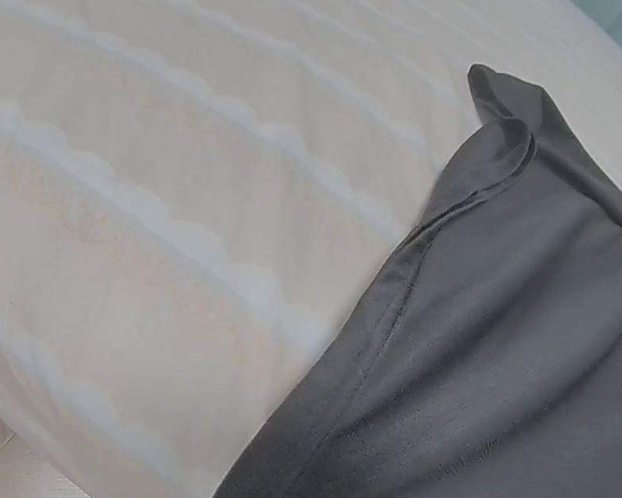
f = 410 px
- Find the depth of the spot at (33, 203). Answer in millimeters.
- 143 millimeters
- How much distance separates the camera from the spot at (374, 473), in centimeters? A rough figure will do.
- 15 centimeters
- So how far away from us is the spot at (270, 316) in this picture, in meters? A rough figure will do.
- 0.16 meters
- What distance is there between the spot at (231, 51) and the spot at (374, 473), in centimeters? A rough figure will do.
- 23 centimeters
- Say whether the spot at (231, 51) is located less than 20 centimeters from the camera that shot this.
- no
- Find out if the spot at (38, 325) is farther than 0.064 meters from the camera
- yes
